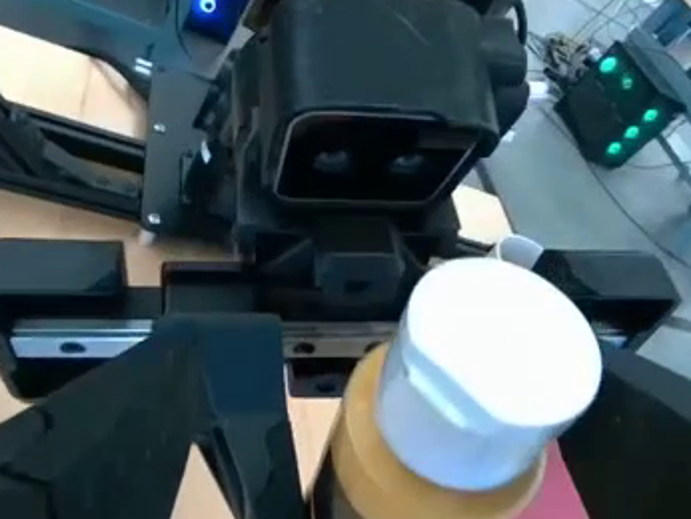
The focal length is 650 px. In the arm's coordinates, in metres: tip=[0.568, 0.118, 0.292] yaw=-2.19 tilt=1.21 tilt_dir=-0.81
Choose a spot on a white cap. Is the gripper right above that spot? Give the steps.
White cap: at (492, 376)
Going straight down, the gripper lands at: (270, 465)
Offset right in the image ~ -0.001 m
Offset up in the image ~ -0.021 m (as if seen from straight overhead; perspective puts the point's pixel above the landing spot)
Image right, in the arm's axes = (cos(yaw), sin(yaw)) = (cos(-2.19), sin(-2.19)) = (-0.580, -0.814)
Image up, in the arm's axes = (-sin(yaw), cos(yaw)) = (0.814, -0.580)
Move = offset right * image right + offset up * image up = -0.001 * (-0.580, -0.814) + (-0.021) * (0.814, -0.580) = (-0.017, 0.013) m
New position = tip + move = (0.568, 0.118) + (-0.017, 0.013) = (0.551, 0.131) m
Distance to move = sqrt((-0.017)**2 + 0.013**2) = 0.021 m
Lined up (within 0.02 m)? 0.021 >= 0.02, so no
